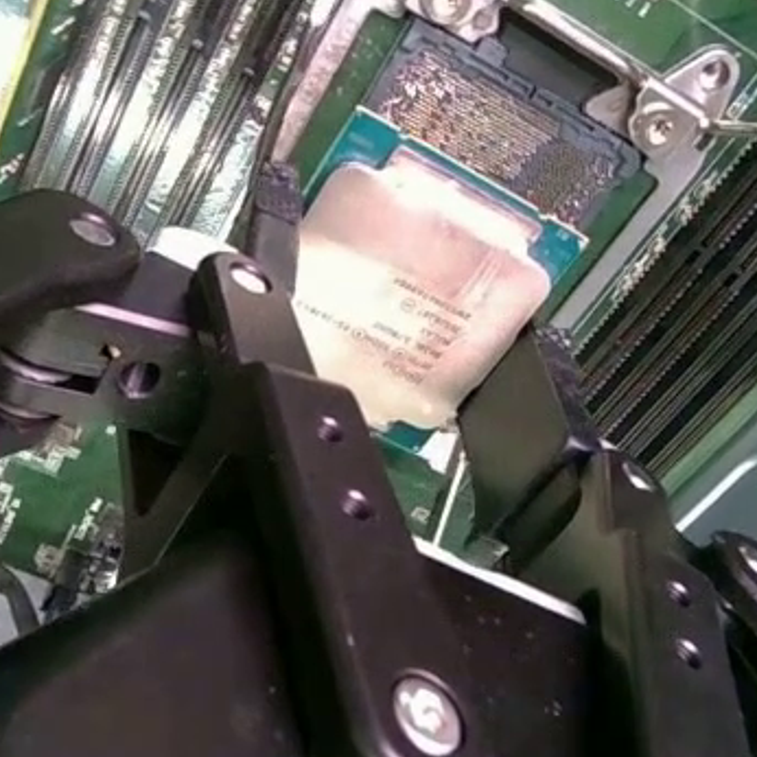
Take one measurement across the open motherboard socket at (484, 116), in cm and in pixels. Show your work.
True span ≈ 5.0 cm
Edge pixels: (390, 61), (613, 192)
Span in the image = √((613 - 390)² + (192 - 61)²) = 259 px
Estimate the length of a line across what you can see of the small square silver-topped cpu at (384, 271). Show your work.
True span ≈ 4.2 cm
Edge pixels: (301, 221), (509, 346)
Span in the image = √((509 - 301)² + (346 - 221)²) = 243 px
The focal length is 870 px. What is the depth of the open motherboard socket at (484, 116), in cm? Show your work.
Distance = focal length × true span / span in the image = 870 × 5.0 / 259 = 16.8 cm
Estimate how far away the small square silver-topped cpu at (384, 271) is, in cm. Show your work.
Distance = focal length × true span / span in the image = 870 × 4.2 / 243 = 15.0 cm
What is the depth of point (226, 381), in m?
0.095
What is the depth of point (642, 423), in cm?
20.1
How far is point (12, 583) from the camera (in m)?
0.214
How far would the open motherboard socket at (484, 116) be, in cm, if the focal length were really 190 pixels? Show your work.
Distance = focal length × true span / span in the image = 190 × 5.0 / 259 = 3.7 cm
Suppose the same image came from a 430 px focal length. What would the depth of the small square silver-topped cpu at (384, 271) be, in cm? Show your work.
Distance = focal length × true span / span in the image = 430 × 4.2 / 243 = 7.4 cm
